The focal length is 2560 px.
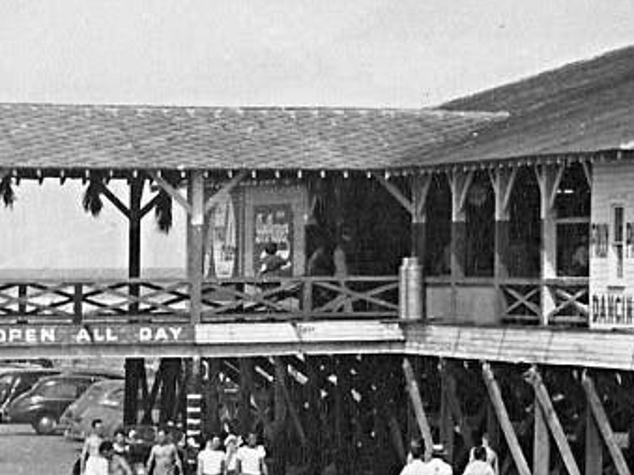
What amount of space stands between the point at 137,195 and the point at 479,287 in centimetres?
696

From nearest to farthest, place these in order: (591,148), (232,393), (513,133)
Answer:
(591,148)
(513,133)
(232,393)

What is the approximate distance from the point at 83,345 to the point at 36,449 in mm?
13877

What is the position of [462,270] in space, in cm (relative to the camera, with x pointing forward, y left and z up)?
(3682, -210, -47)

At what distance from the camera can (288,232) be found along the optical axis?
136 feet

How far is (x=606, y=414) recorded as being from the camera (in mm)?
35348

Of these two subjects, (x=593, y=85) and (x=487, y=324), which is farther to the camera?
(x=593, y=85)

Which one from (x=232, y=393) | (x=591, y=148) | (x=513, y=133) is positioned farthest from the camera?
(x=232, y=393)

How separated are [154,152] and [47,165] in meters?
1.79

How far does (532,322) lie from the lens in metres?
35.3

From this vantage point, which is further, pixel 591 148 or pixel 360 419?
pixel 360 419

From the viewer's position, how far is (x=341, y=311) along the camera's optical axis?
39.0m

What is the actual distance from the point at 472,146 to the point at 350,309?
10.4 ft

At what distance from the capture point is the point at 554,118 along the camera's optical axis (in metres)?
38.0

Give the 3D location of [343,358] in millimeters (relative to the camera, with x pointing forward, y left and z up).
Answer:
(40242, -411, -1894)

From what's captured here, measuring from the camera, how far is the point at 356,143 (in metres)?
39.1

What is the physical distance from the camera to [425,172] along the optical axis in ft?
122

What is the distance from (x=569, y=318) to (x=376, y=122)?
26.6ft

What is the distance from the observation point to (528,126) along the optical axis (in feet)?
125

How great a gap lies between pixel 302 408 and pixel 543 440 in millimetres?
9351

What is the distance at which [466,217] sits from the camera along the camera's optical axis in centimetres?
3866

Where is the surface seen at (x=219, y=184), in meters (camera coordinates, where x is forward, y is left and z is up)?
(40.34, 1.53, 0.84)

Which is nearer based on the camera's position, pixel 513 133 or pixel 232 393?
pixel 513 133
